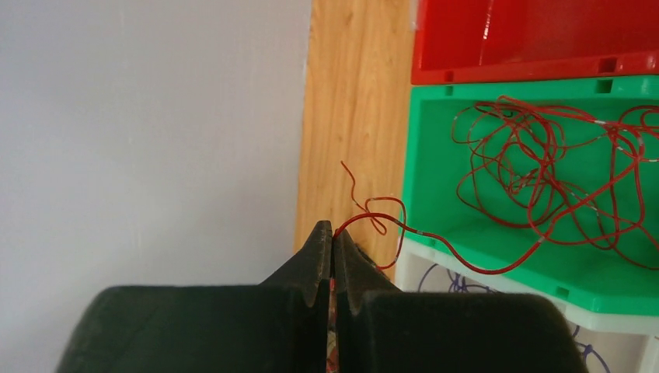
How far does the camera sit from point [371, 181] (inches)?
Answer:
16.4in
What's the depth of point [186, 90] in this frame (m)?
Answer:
0.412m
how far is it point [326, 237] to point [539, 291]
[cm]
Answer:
15.2cm
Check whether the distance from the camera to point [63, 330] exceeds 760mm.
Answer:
no
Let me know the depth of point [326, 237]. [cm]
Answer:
12.3cm
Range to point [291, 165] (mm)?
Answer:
542mm
